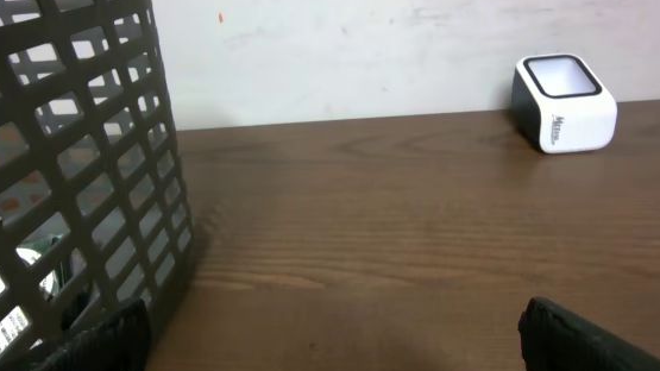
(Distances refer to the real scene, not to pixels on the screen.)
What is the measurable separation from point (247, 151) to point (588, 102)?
434mm

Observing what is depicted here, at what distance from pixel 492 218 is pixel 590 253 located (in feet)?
0.278

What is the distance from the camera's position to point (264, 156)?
0.534 meters

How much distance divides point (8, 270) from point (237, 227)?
0.250 metres

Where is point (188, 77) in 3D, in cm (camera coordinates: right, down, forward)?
(-22.1, -16.8, 60.0)

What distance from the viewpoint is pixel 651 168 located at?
422mm

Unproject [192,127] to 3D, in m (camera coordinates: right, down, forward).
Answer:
(-0.231, -0.096, 0.645)

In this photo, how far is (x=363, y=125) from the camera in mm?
591

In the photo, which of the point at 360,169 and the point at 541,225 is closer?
the point at 541,225

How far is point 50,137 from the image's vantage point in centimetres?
17.3

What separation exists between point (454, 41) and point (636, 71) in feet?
0.887

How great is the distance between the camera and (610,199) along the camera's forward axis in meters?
0.383

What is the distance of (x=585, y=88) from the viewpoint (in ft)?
1.501

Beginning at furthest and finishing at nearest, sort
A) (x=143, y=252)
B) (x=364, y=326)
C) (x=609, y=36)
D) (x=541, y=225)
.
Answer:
(x=609, y=36) > (x=541, y=225) > (x=364, y=326) > (x=143, y=252)

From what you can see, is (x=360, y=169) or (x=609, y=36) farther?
(x=609, y=36)

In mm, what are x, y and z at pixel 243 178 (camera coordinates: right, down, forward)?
(-110, -8, 489)

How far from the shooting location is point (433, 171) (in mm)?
459

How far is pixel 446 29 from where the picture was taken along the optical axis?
1.769 feet

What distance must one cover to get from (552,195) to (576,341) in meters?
0.375

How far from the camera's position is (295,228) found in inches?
15.50

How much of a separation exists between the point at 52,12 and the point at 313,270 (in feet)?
0.832

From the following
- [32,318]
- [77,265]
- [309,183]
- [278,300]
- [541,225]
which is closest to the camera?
[32,318]

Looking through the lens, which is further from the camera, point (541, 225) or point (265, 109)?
point (265, 109)
